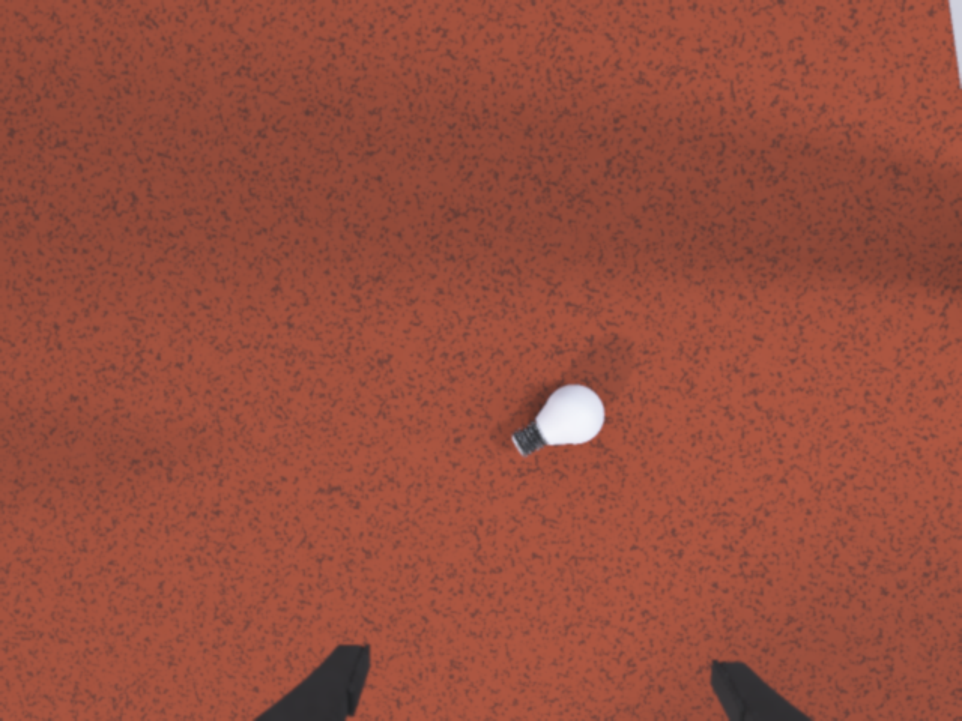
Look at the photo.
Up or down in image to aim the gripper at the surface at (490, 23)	up
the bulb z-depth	326 mm
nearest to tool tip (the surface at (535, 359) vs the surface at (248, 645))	the surface at (535, 359)
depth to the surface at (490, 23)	338 mm
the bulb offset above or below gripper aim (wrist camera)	up by 5 mm
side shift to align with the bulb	right by 21 mm
